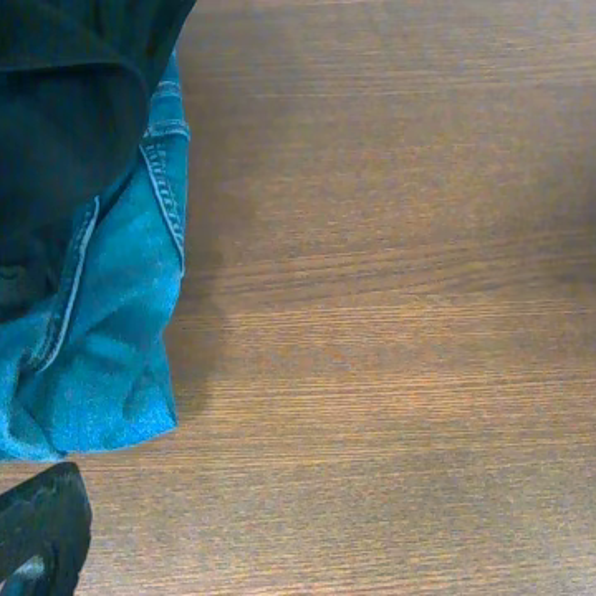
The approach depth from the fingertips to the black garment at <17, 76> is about 8 inches.
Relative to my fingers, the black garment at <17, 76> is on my left.
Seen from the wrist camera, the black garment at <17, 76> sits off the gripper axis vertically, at 2 inches up.
